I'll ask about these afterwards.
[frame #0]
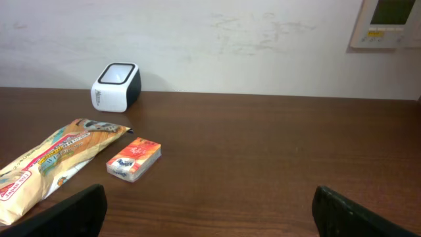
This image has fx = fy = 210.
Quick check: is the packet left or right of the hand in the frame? left
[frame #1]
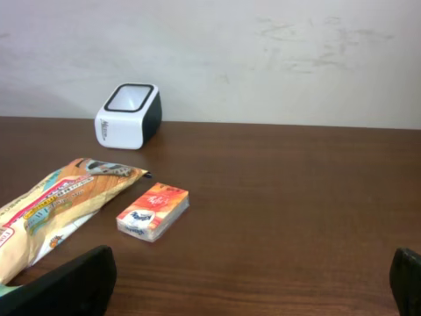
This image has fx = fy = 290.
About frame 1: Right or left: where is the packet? left
